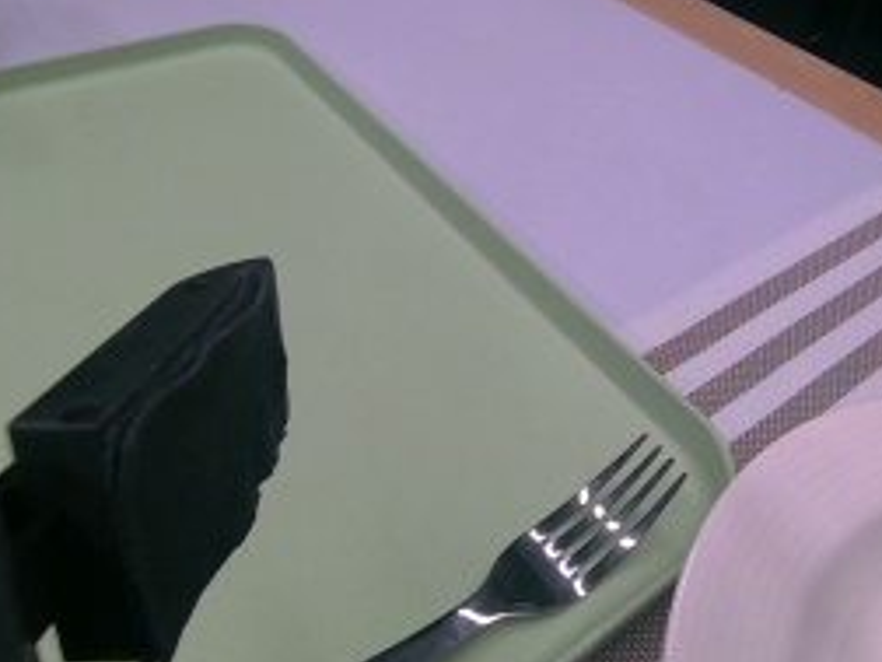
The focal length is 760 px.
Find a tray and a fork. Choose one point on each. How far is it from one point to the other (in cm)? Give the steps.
Tray: pixel (12, 197), depth ≈ 31.7 cm
Fork: pixel (558, 562), depth ≈ 21.5 cm
Offset across the image ≈ 25.0 cm
Depth offset = 31.7 - 21.5 = 10.2 cm
Distance = √(offset across the image² + depth offset²) = √(25.0² + 10.2²) = 27.0 cm
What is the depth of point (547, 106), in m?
0.42
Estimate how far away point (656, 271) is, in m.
0.32
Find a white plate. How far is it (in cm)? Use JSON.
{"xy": [852, 572], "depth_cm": 20.1}
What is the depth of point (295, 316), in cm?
28.0
